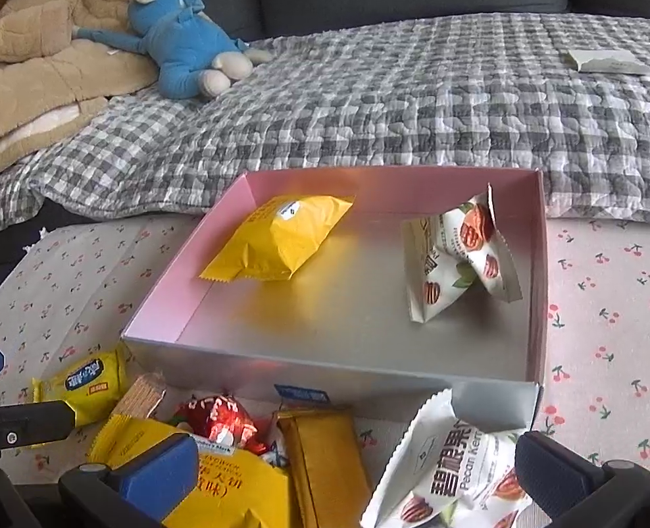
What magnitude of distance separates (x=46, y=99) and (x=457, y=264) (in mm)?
742

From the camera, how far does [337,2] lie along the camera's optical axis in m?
0.79

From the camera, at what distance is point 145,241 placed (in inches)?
19.18

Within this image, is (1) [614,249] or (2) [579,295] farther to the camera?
(1) [614,249]

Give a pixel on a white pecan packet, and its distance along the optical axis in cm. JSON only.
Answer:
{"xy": [447, 481], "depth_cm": 17.4}

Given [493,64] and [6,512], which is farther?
[493,64]

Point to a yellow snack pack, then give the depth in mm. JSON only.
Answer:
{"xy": [282, 237], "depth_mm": 340}

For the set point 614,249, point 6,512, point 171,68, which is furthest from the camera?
point 171,68

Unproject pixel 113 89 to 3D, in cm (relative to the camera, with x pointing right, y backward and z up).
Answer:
(-37.7, -78.0, 31.9)

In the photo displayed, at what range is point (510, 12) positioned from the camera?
0.71 metres

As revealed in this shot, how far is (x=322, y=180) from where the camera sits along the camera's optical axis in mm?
402

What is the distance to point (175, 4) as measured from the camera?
2.552ft

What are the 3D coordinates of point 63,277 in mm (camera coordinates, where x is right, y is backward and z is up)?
(-285, -481, -8)

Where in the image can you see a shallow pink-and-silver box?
(361, 366)

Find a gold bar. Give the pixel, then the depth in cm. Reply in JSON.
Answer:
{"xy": [341, 488], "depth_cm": 20.0}

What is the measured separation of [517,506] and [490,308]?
0.14m

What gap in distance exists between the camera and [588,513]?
0.208 ft

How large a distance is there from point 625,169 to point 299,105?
327 mm

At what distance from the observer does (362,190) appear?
1.306 feet

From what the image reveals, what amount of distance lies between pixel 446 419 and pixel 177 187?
0.38m

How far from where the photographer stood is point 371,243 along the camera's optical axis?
1.244ft
